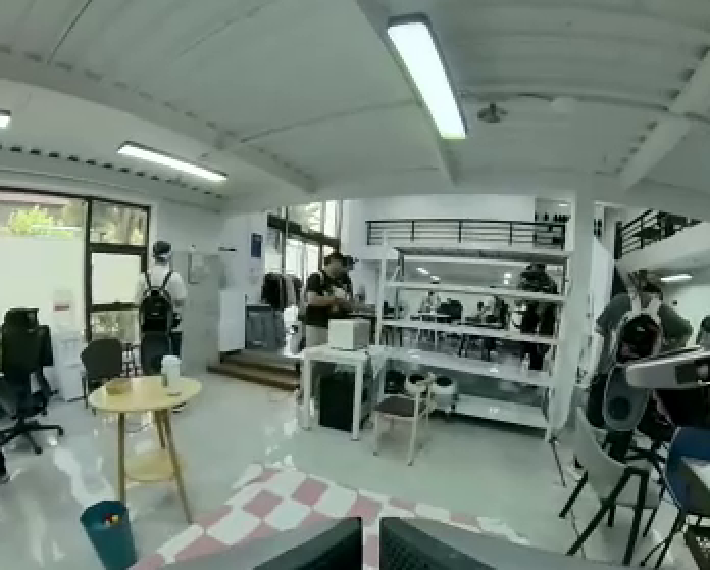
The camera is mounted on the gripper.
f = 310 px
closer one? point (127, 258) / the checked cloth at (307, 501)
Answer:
the checked cloth at (307, 501)
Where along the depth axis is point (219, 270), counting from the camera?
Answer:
5.48 m
